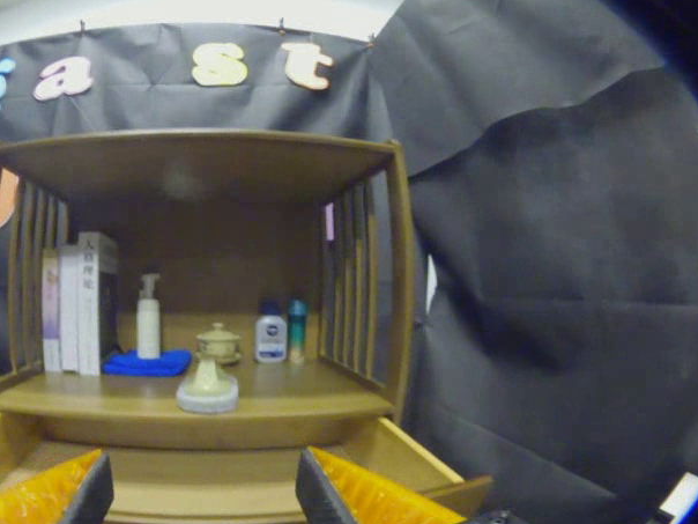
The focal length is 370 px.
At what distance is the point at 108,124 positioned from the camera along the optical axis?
996mm

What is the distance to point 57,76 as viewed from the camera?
0.899 meters

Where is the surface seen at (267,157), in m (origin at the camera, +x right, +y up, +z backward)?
(-0.107, 0.175, -0.515)

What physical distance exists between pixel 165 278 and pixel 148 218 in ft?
0.498

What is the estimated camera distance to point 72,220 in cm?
61.4

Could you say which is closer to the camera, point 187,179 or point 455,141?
point 187,179

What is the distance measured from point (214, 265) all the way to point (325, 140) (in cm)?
40.1

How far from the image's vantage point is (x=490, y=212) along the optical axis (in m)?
0.903

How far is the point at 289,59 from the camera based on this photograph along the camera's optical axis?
1306 millimetres

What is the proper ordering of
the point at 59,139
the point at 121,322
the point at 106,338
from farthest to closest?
the point at 121,322 > the point at 106,338 > the point at 59,139

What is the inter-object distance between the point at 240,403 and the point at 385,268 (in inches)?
23.85

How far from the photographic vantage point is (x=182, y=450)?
17.52 inches

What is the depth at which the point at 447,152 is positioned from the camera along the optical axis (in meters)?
1.056

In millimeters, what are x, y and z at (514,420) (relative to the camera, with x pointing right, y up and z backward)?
(432, -382, -740)

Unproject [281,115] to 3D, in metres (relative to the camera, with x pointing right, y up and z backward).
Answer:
(-0.193, 0.606, -1.229)

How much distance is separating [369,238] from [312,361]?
1.100 ft

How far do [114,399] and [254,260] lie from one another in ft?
1.464

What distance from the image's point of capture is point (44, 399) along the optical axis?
31.6 centimetres

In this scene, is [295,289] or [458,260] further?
[458,260]

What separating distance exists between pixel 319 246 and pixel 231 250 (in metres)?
0.188

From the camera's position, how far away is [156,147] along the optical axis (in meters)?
0.427

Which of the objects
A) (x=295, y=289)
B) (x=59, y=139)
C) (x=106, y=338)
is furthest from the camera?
(x=295, y=289)

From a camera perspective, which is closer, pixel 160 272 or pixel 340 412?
pixel 340 412
